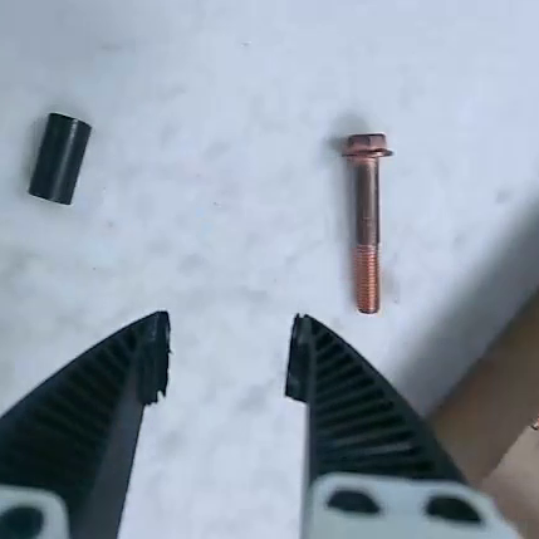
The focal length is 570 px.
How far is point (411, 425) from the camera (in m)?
0.096
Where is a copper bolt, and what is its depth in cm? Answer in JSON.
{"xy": [368, 223], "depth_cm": 22.2}
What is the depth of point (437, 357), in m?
0.239
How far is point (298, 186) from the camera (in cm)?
23.1
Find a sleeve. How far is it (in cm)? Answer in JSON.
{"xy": [59, 158], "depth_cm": 21.4}
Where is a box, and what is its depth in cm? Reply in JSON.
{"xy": [535, 451], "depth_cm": 23.8}
